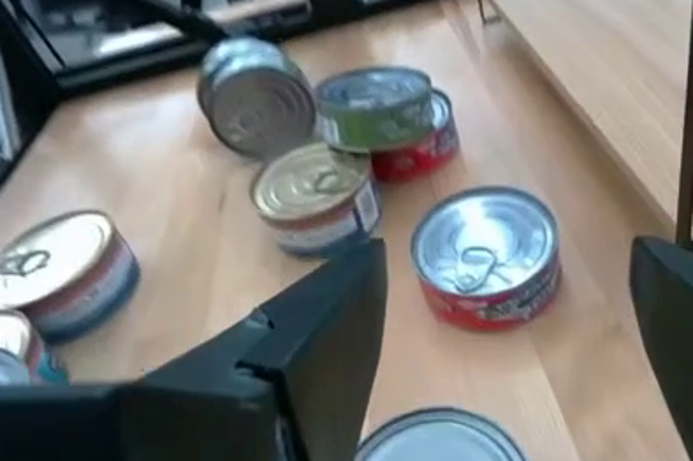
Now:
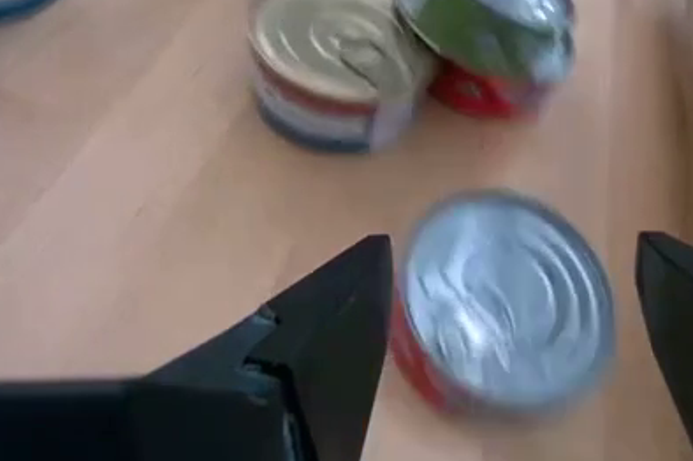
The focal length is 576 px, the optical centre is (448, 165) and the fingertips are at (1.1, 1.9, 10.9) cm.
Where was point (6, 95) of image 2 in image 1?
[147, 340]
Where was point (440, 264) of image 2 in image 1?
[437, 252]
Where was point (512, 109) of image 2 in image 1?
[437, 155]
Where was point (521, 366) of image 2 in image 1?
[513, 271]
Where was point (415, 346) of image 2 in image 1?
[446, 296]
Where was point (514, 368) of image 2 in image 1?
[509, 274]
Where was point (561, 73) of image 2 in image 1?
[447, 113]
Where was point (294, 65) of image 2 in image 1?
[292, 211]
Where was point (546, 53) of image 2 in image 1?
[431, 109]
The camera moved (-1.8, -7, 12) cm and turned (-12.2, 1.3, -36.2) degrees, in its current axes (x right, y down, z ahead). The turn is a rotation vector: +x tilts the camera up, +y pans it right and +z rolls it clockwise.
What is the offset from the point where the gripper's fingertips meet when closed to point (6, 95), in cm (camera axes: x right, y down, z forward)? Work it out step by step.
In image 1: (147, 340)
Lens distortion: small
Corrected for the turn = (147, 340) rotated by (12.2, -1.3, 36.2) degrees = (124, 8)
Parallax in x = 124 - 6 = 118 px
Pixels from centre = 124 - 448 = -324 px
Depth = (focal length * move right - pixels from centre * move ahead) / parallax = (576 * (-1.8) - (-324) * 12) / 118 = (-1036.8 - (-3888)) / 118 = 2851.2 / 118 = 24.2 cm
Right of the camera ~ -18.9 cm
Down from the camera ~ -3.0 cm
From the fingertips = (right, down, depth) - fingertips = (-18.9, -3.0, 24.2) - (1.1, 1.9, 10.9) = (-20.0, -4.9, 13.3) cm
Between the fingers? no
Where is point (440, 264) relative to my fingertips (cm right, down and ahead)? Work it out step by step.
In image 1: (437, 252)
Lens distortion: small
Corrected for the turn = (437, 252) rotated by (12.2, -1.3, 36.2) degrees = (413, 110)
Parallax in y = 110 - 264 = -154 px
Pixels from centre = 110 - 165 = -55 px
Depth = (focal length * move down - pixels from centre * move ahead) / parallax = (576 * (-7) - (-55) * 12) / (-154) = (-4032 - (-660)) / (-154) = -3372 / (-154) = 21.9 cm
Right of the camera = (x - centre x) * depth / focal length = (440 - 448) * 21.9 / 576 = -0.3 cm
Down from the camera = (y - centre y) * depth / focal length = (264 - 165) * 21.9 / 576 = 3.8 cm
From the fingertips = (right, down, depth) - fingertips = (-0.3, 3.8, 21.9) - (1.1, 1.9, 10.9) = (-1.4, 1.9, 11.0) cm
Between the fingers? no
